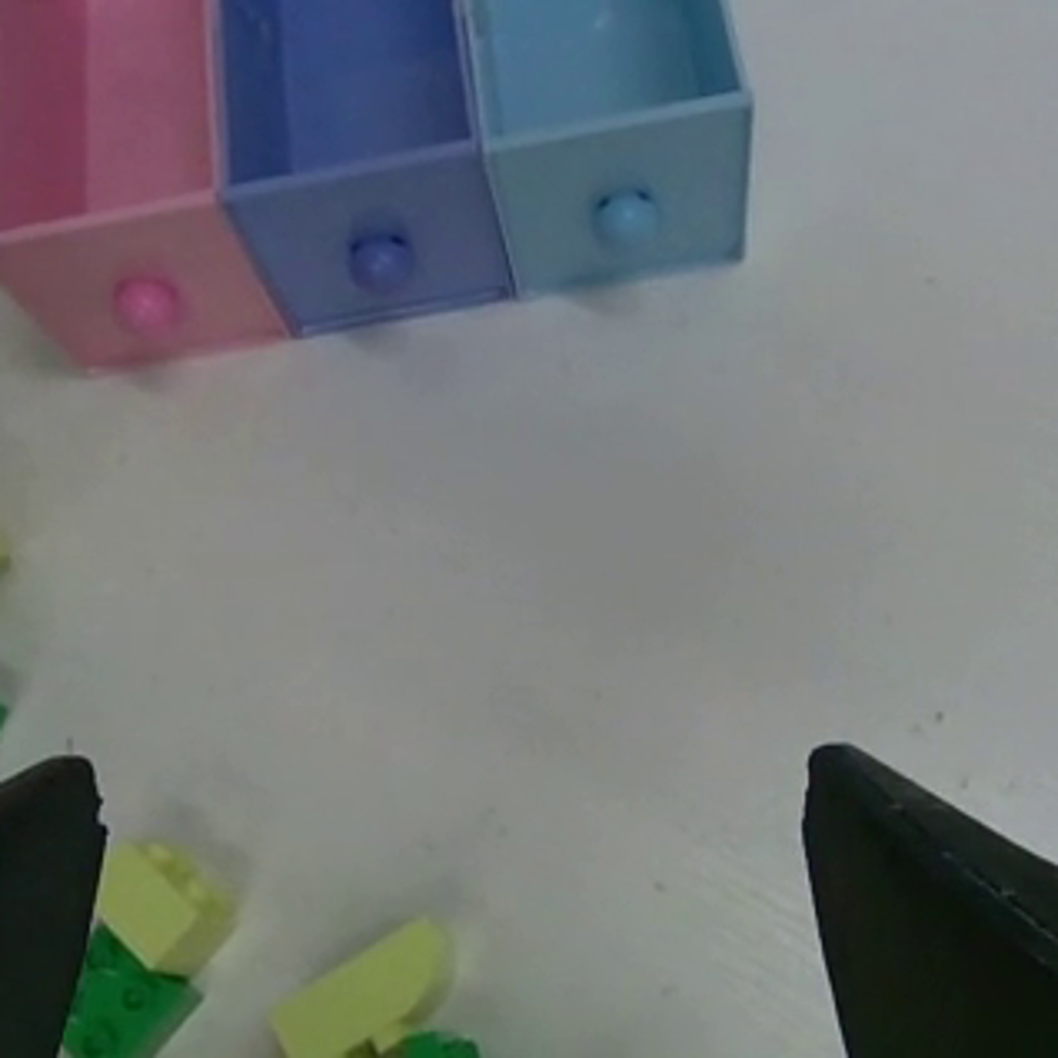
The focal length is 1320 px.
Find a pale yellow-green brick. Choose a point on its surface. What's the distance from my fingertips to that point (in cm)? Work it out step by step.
Where the fingertips would meet: pixel (449, 785), depth ~ 14.9 cm
Pale yellow-green brick: pixel (161, 906), depth ~ 34.4 cm
Forward = object depth - fingertip depth = 34.4 - 14.9 = 19.5 cm
Right of the fingertips ~ -8.2 cm
Down from the fingertips ~ 5.7 cm
Straight-line distance = sqrt(forward**2 + right**2 + down**2) = sqrt(19.5**2 + (-8.2)**2 + 5.7**2) = 21.9 cm
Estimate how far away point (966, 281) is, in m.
0.402
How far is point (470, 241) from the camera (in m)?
0.393
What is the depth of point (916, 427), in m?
0.389
